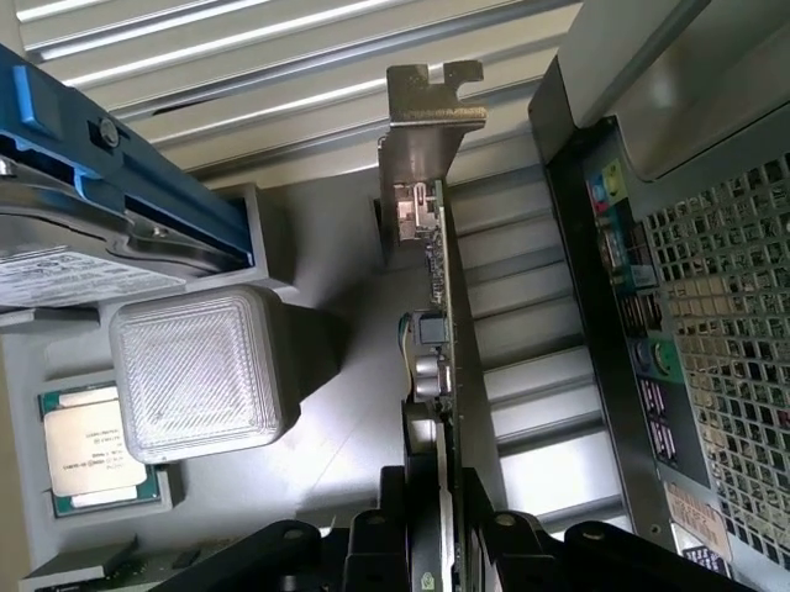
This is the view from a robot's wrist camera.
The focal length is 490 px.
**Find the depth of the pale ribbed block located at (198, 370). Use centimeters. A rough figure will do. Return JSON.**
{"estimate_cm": 8}

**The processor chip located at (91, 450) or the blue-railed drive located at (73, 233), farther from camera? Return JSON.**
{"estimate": "processor chip"}

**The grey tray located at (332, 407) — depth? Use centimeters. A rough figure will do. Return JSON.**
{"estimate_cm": 22}

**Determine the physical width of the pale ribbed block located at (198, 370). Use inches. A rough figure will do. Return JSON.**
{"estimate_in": 1}

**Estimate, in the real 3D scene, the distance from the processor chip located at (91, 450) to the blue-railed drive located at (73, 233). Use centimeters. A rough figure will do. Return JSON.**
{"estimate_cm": 14}

